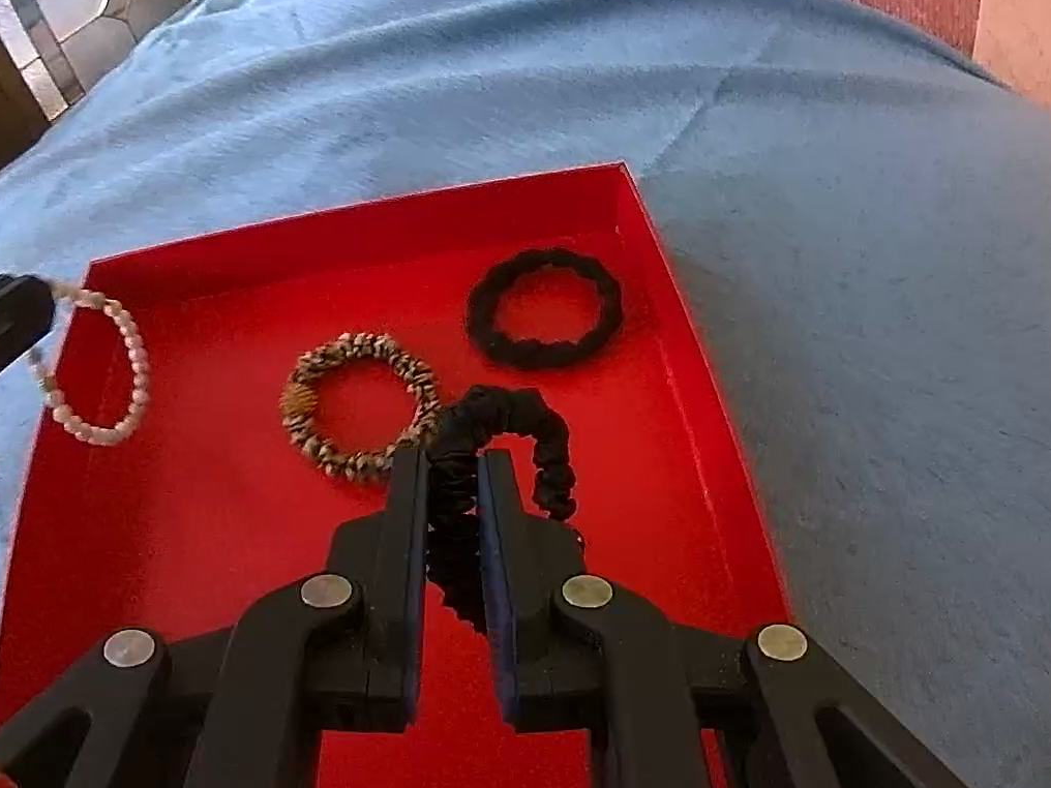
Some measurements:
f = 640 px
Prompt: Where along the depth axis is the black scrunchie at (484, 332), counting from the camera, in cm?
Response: Approx. 23.4 centimeters

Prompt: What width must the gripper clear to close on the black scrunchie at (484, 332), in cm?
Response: Approx. 5.9 centimeters

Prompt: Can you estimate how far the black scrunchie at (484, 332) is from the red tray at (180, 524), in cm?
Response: Approx. 13.3 centimeters

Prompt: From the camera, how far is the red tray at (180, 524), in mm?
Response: Approx. 207 millimeters

